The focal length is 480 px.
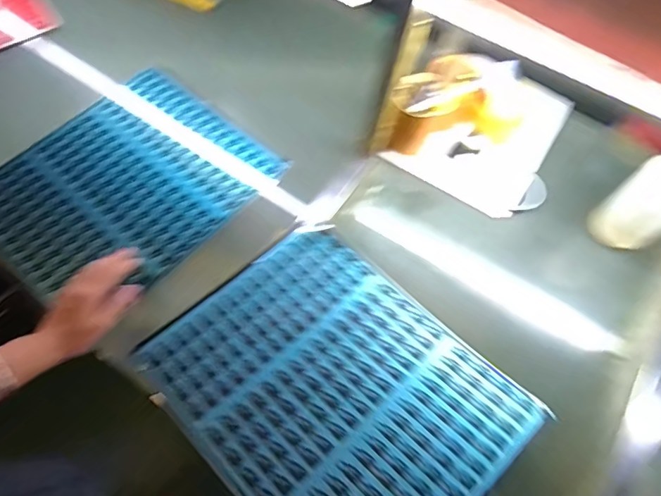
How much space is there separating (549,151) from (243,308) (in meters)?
0.573

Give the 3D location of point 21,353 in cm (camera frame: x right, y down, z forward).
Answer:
(-33.7, 11.5, 49.5)

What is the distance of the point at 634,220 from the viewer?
2.328 ft

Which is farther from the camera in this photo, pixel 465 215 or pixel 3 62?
pixel 3 62

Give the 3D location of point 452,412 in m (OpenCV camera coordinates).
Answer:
(0.142, 0.193, 0.578)

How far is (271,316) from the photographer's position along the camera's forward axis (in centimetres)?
63.9

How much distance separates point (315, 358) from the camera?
23.99 inches

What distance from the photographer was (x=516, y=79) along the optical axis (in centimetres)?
78.6

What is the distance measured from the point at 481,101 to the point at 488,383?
0.448 m

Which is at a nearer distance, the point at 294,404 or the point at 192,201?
the point at 294,404

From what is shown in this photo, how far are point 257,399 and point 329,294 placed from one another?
0.177m

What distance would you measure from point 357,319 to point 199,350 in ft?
0.696

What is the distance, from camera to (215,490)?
4.194ft

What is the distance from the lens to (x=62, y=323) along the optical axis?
51.9 centimetres

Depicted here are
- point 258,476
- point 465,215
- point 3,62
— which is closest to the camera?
point 258,476

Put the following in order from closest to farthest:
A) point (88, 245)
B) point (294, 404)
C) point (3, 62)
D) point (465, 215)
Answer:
point (294, 404) < point (88, 245) < point (465, 215) < point (3, 62)

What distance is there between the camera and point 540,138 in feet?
2.772

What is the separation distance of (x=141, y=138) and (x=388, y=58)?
41.9 cm

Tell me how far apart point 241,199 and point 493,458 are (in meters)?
0.482

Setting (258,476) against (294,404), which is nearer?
(258,476)

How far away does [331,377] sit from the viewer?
59.7 cm

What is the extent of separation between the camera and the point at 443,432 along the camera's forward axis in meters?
0.561

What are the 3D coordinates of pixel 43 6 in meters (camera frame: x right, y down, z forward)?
(-0.593, -0.499, 0.942)
